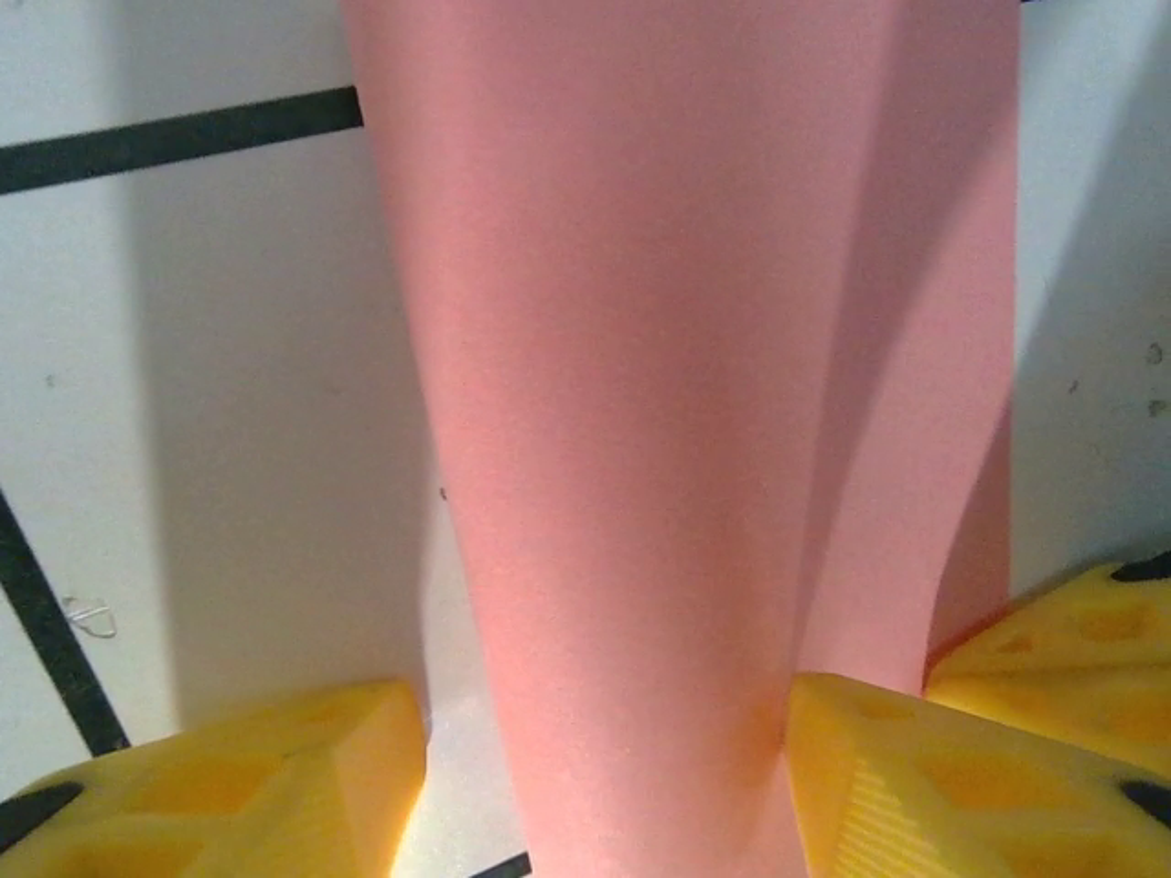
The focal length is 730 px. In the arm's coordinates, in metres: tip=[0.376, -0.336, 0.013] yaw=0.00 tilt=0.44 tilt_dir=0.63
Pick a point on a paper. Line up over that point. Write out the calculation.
Paper: pixel (677, 366)
Going straight down, the gripper lands at: (587, 698)
Gap right in the picture ≈ 0.012 m
Gap up in the picture ≈ 0.043 m
Picture right, in the arm's axes = (cos(yaw), sin(yaw)) = (cos(0.00), sin(0.00)) = (1.000, 0.000)
Picture up, in the arm's axes = (-sin(yaw), cos(yaw)) = (0.000, 1.000)
Move = gap right × picture right + gap up × picture up = 0.012 × (1.000, 0.000) + 0.043 × (0.000, 1.000) = (0.012, 0.043) m
Target = tip + move = (0.376, -0.336) + (0.012, 0.043) = (0.388, -0.293) m
Length of the move = √(0.012² + 0.043²) = 0.045 m
Lined up already (within 0.02 m)? 0.045 ≥ 0.02, so no
